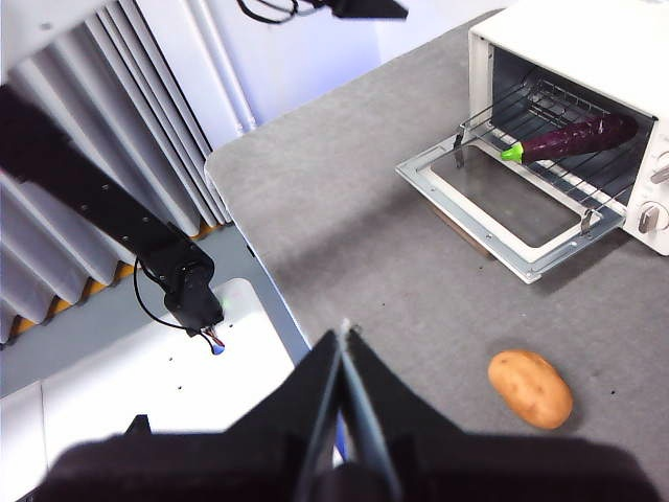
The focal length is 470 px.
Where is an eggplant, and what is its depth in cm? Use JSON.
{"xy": [576, 136], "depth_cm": 61.2}
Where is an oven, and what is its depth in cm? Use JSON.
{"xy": [584, 42], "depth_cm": 58.1}
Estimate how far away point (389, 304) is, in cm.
64.4
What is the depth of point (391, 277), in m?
0.67
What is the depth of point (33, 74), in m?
1.28
